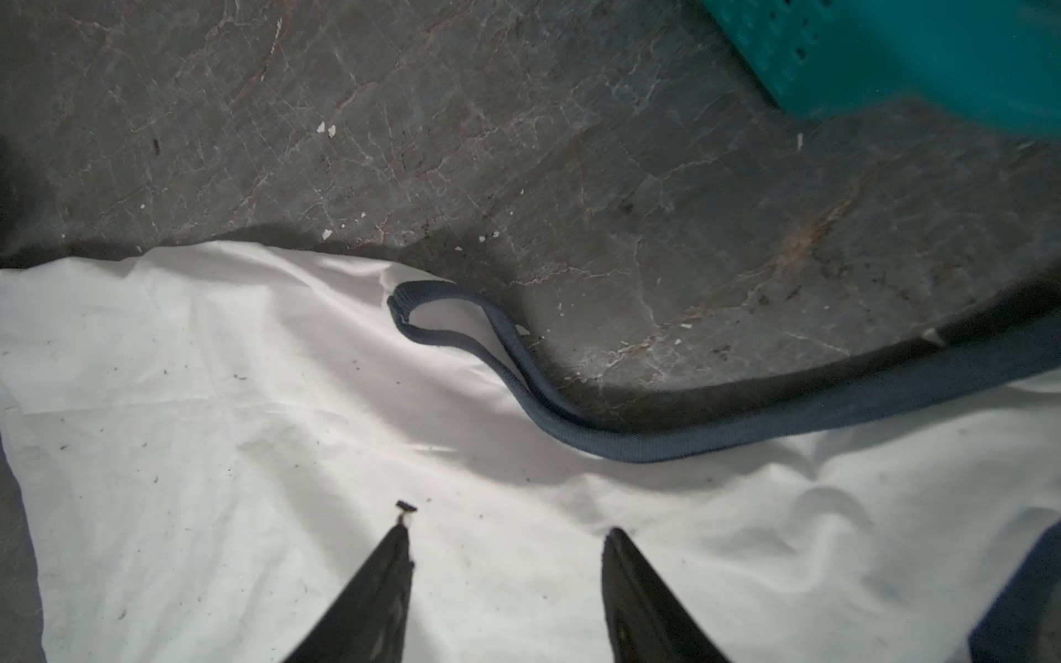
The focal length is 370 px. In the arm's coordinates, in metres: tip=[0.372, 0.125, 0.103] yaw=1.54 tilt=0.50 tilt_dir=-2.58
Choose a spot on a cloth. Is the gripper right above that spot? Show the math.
Cloth: pixel (226, 412)
Where the gripper would land: (559, 433)
Offset right in the picture ~ -0.217 m
Offset up in the picture ~ -0.008 m (measured in the arm's xy plane; from this camera angle, the point appears above the landing spot)
Picture right, in the arm's axes = (cos(yaw), sin(yaw)) = (cos(1.54), sin(1.54)) = (0.031, 1.000)
Picture up, in the arm's axes = (-sin(yaw), cos(yaw)) = (-1.000, 0.031)
Move = offset right * picture right + offset up * picture up = -0.217 * (0.031, 1.000) + (-0.008) * (-1.000, 0.031) = (0.001, -0.217) m
Target = tip + move = (0.372, 0.125) + (0.001, -0.217) = (0.373, -0.092) m
Length of the move = sqrt(0.001**2 + (-0.217)**2) = 0.217 m
Lined up (within 0.02 m)? 0.217 >= 0.02, so no
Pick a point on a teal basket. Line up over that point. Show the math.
Teal basket: pixel (834, 56)
Where the gripper would land: (559, 433)
Offset right in the picture ~ 0.078 m
Offset up in the picture ~ 0.116 m
Picture right, in the arm's axes = (cos(yaw), sin(yaw)) = (cos(1.54), sin(1.54)) = (0.031, 1.000)
Picture up, in the arm's axes = (-sin(yaw), cos(yaw)) = (-1.000, 0.031)
Move = offset right * picture right + offset up * picture up = 0.078 * (0.031, 1.000) + 0.116 * (-1.000, 0.031) = (-0.114, 0.082) m
Target = tip + move = (0.372, 0.125) + (-0.114, 0.082) = (0.258, 0.207) m
Length of the move = sqrt((-0.114)**2 + 0.082**2) = 0.140 m
Lined up before the move (within 0.02 m)? 0.140 >= 0.02, so no
